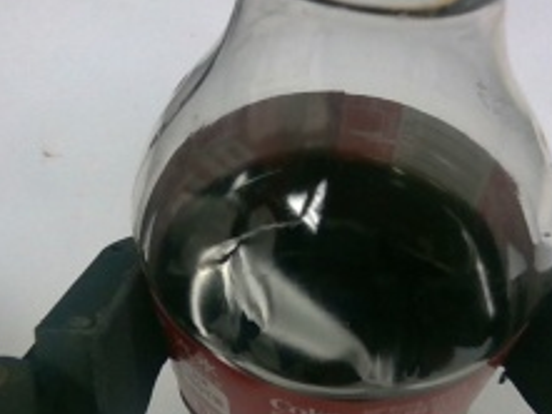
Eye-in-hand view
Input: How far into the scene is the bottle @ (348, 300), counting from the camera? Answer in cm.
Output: about 7.1 centimetres
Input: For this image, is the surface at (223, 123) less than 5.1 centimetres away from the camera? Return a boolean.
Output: false
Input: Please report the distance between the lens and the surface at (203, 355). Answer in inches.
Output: about 3.0 inches
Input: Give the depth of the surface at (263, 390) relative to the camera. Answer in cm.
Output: about 7.2 centimetres
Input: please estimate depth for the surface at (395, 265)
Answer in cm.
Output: about 7.1 centimetres
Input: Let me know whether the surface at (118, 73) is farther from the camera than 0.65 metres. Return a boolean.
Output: false
